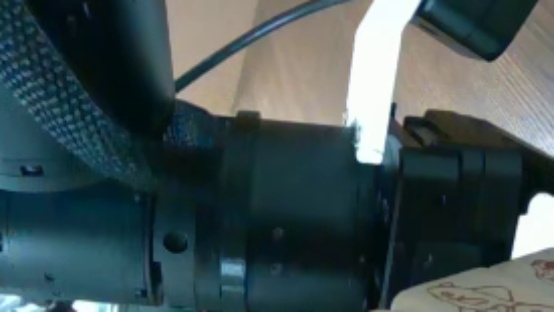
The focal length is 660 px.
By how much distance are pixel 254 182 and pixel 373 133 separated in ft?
0.107

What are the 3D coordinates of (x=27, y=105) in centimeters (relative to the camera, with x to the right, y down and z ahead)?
(-4.6, -0.9, 12.7)

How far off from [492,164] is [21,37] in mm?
100

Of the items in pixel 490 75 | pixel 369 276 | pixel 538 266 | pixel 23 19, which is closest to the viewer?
pixel 23 19

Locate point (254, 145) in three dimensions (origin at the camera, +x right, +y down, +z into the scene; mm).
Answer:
(-5, -2, 174)

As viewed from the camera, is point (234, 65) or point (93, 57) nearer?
point (93, 57)

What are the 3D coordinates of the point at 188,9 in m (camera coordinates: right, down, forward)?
(-0.100, -0.167, 0.779)

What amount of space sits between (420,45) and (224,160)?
0.820 feet

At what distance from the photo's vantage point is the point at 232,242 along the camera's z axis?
0.165 meters

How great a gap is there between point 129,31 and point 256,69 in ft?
2.106

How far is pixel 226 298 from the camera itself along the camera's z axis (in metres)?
0.170

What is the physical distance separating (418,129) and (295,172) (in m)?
0.033

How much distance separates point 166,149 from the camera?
6.60 inches

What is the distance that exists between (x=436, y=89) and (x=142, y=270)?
241 millimetres

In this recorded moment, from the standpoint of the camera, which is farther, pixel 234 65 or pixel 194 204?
pixel 234 65

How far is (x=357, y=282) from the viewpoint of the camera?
16.4 cm

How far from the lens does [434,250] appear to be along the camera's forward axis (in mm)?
152

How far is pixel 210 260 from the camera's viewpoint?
0.550 ft

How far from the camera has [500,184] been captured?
147 mm

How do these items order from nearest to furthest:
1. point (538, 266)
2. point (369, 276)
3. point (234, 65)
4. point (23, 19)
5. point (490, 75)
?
1. point (23, 19)
2. point (538, 266)
3. point (369, 276)
4. point (490, 75)
5. point (234, 65)

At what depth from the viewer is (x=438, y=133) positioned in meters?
0.164

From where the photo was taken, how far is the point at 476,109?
325mm

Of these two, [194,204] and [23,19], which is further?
[194,204]
